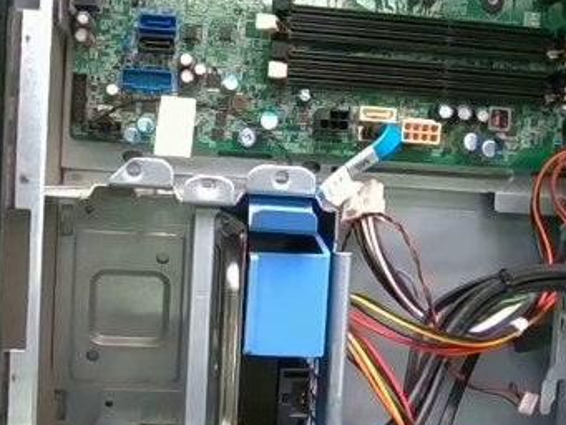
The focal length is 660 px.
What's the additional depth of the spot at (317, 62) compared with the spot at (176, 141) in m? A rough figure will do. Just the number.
0.06
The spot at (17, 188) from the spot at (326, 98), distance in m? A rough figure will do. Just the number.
0.19
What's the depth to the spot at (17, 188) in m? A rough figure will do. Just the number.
0.14
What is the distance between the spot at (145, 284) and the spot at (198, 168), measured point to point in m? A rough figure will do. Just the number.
0.06
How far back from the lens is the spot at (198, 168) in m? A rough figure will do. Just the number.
0.30
